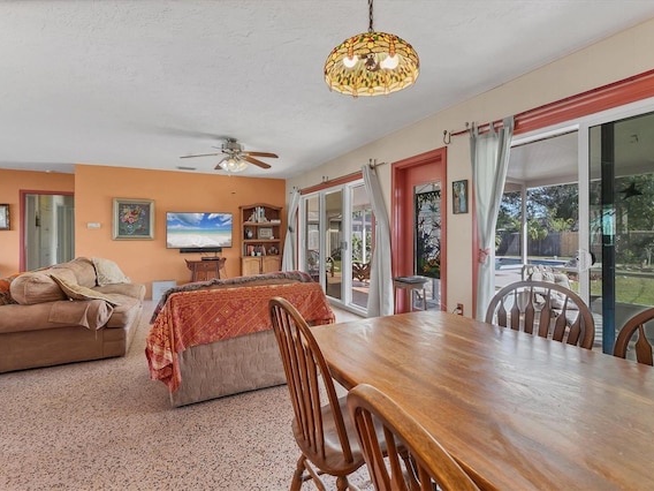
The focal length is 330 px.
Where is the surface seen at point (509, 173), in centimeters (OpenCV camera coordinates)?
(186, -73, 338)

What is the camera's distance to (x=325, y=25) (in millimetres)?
2067

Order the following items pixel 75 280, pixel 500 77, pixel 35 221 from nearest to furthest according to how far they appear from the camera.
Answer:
pixel 500 77, pixel 75 280, pixel 35 221

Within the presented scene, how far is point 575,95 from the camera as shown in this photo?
7.79 feet

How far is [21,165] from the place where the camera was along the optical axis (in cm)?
602

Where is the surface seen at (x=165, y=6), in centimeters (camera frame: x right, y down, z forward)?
(-92, -136, 190)

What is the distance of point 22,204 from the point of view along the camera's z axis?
20.9 ft

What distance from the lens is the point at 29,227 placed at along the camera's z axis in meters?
6.67

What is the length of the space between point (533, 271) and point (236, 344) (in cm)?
297

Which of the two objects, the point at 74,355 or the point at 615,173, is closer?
the point at 615,173

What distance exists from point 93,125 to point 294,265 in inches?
161

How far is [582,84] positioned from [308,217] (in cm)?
500

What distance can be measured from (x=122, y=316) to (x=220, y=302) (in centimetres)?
142

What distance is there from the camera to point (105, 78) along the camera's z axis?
278 centimetres

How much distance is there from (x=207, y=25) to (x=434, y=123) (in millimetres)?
2388

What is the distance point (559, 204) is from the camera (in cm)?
312

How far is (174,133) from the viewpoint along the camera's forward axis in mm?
4213

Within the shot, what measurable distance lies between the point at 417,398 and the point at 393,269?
3.31m

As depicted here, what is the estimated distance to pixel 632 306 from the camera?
2212 mm

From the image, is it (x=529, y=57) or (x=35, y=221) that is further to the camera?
(x=35, y=221)

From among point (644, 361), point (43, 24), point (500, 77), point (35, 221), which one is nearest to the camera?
point (644, 361)

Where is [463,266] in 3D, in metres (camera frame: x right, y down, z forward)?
(1.34, 0.21, 3.25)

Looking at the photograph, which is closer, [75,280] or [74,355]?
[74,355]
